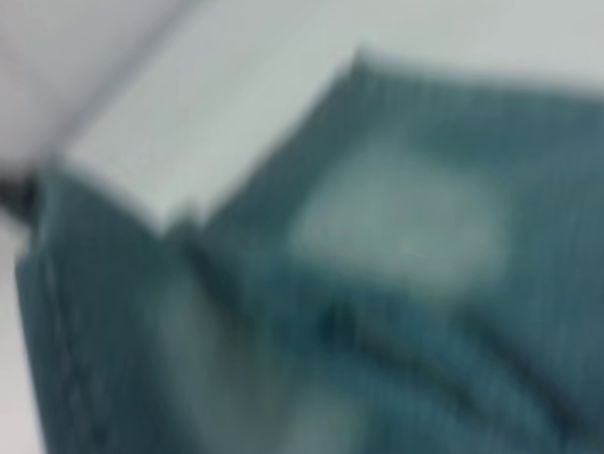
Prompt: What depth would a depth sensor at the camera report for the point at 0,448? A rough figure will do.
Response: 24 inches

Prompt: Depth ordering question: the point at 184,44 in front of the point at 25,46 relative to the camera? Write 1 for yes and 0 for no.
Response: 0

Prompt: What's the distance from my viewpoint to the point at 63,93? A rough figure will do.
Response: 35 inches

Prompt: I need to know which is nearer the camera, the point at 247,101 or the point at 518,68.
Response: The point at 518,68

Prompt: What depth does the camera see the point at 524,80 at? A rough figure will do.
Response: 21 inches

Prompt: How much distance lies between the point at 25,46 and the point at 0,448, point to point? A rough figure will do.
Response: 15 inches

